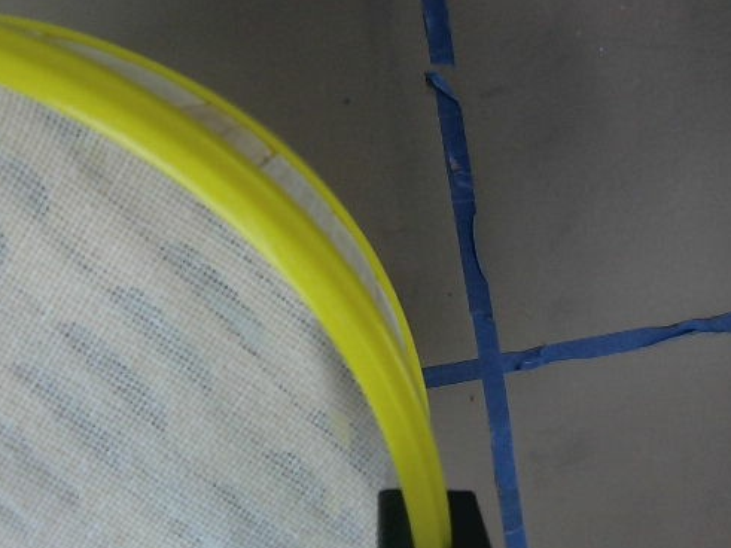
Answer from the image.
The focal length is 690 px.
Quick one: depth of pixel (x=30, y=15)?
around 28.7 cm
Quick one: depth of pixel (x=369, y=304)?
around 12.0 cm
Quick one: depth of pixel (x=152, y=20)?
around 28.8 cm
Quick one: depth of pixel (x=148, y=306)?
around 14.9 cm
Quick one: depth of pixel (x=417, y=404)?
around 12.4 cm
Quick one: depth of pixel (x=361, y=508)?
around 15.7 cm
